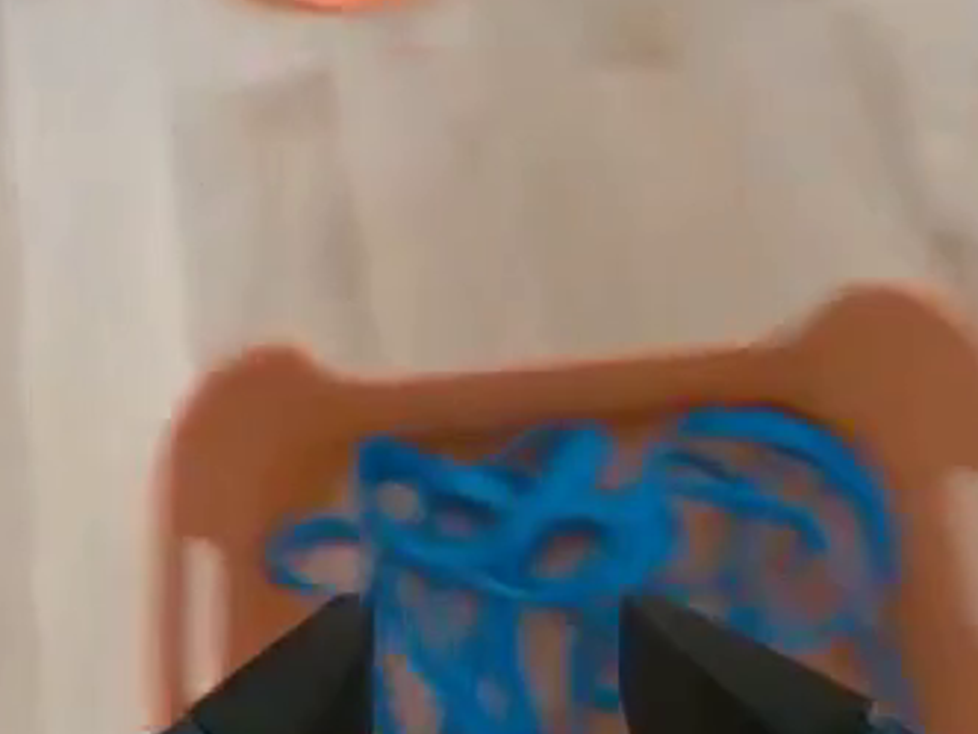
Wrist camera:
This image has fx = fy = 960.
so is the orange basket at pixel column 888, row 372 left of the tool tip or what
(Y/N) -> N
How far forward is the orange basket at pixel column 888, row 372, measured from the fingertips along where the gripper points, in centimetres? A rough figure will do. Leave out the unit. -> 9
